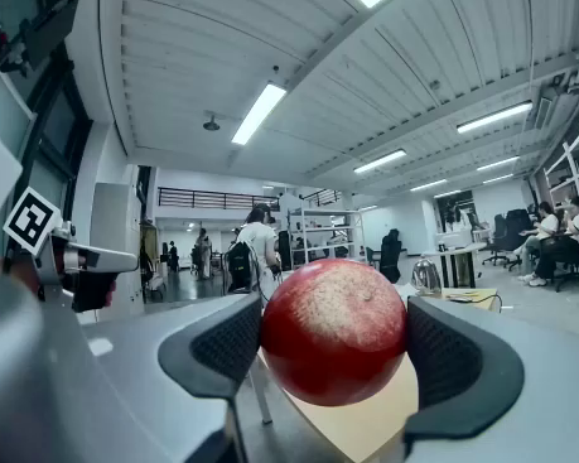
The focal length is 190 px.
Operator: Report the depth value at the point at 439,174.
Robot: 3.95 metres
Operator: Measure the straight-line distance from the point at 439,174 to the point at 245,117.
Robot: 5.00 metres
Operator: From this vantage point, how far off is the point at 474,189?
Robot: 3.36 metres
